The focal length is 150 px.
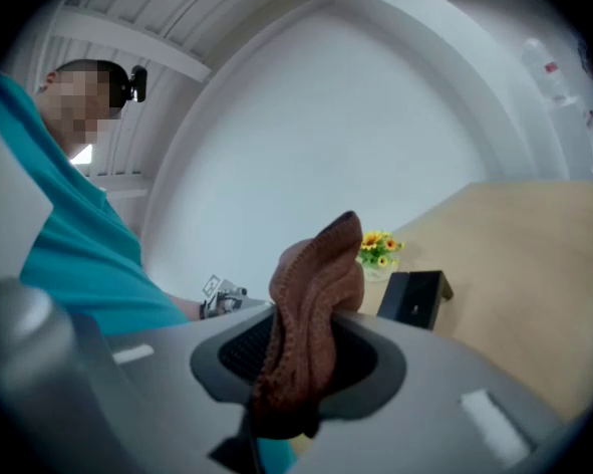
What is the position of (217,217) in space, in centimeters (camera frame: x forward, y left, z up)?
(127.8, 71.9, 17.7)

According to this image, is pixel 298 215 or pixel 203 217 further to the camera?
pixel 203 217

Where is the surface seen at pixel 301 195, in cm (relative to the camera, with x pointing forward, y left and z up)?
(97.3, -3.3, 27.4)

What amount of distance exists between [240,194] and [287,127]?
23.91 inches

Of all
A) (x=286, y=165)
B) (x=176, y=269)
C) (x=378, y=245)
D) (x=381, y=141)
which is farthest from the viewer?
(x=176, y=269)

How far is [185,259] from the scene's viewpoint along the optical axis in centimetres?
164.7

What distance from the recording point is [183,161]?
127.8 centimetres

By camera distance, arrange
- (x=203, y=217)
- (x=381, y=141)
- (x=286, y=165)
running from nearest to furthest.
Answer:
(x=381, y=141), (x=286, y=165), (x=203, y=217)

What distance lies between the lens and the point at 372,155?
76.8cm

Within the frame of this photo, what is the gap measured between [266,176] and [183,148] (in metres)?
1.125

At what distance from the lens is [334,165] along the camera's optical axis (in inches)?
33.74

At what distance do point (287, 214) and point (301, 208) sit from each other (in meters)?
0.111

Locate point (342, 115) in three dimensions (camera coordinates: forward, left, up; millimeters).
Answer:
(761, -282, 740)

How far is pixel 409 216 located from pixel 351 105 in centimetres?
76.0

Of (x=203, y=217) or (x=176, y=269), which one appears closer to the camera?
(x=203, y=217)

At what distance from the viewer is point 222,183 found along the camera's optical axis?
117.0 centimetres

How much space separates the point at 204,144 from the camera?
1.141m

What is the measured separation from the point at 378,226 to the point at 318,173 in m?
0.496

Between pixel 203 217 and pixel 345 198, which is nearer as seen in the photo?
pixel 345 198

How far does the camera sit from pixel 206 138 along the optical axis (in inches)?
44.05

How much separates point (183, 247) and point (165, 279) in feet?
3.762

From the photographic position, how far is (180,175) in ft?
4.398

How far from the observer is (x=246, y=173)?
1.072 metres
